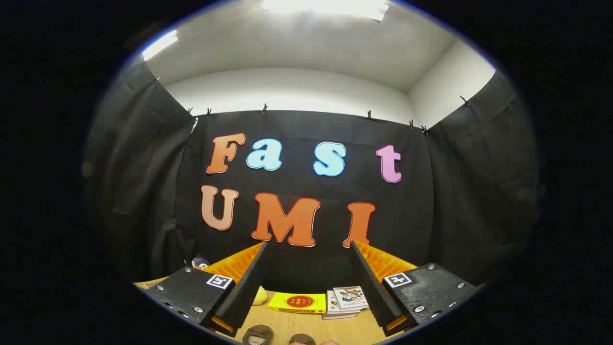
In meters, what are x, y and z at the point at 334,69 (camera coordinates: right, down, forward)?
(0.331, -1.868, 1.770)

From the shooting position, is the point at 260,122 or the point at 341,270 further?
the point at 260,122

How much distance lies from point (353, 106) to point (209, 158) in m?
1.673

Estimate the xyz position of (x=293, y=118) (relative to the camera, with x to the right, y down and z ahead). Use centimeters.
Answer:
(-13.0, -49.2, 103.5)

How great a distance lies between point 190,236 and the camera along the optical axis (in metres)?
0.834

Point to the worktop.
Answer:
(311,326)

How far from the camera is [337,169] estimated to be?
0.902m

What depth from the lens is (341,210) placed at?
0.834m

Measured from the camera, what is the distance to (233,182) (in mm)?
908

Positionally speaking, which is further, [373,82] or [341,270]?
[373,82]

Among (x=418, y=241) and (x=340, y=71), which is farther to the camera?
(x=340, y=71)

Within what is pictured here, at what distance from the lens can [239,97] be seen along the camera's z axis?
5.189 feet

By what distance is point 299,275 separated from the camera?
2.380ft

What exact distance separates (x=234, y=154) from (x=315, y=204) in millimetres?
659

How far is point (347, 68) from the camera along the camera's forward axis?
5.654 ft

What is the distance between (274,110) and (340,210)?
939 mm

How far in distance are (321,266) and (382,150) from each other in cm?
89.4

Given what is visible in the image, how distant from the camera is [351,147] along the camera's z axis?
94.6 centimetres
